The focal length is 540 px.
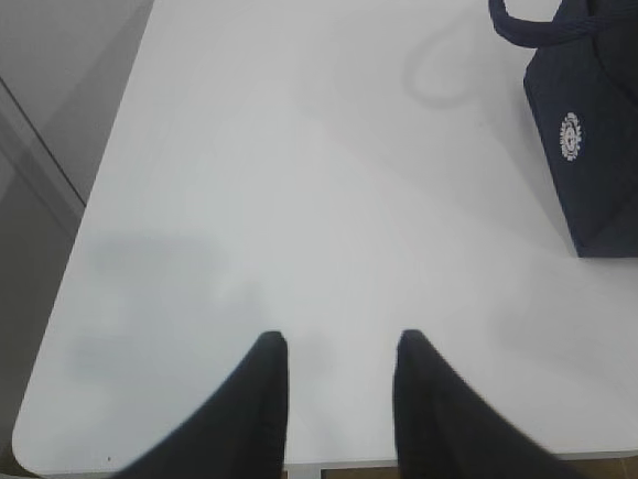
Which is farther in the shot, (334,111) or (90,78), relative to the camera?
(90,78)

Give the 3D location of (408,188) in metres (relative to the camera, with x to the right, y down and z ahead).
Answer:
(0.073, -0.041, 0.441)

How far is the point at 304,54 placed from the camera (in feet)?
1.78

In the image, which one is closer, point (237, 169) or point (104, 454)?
point (104, 454)

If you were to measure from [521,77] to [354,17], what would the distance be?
0.620 feet

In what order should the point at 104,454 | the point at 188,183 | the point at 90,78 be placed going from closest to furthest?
the point at 104,454
the point at 188,183
the point at 90,78

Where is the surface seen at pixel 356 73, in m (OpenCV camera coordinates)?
(0.037, -0.162, 0.524)

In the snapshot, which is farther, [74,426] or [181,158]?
[181,158]

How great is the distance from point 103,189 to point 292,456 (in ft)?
0.86

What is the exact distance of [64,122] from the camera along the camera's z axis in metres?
0.72

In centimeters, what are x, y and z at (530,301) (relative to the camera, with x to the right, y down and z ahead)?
(14.8, 4.3, 37.9)

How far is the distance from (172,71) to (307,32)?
0.476ft

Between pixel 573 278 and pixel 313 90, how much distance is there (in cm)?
28.1

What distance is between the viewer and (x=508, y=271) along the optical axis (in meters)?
0.39

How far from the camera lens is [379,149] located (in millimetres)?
466

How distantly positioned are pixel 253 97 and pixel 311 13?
5.72 inches

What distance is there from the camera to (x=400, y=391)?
0.11 metres

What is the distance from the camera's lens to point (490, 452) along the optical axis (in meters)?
0.07

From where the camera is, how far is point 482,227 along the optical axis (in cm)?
41.5

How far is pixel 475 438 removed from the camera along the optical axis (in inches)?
3.05

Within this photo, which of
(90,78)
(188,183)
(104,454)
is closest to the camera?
(104,454)

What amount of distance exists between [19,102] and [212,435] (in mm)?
732

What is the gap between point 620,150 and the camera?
32.6 cm
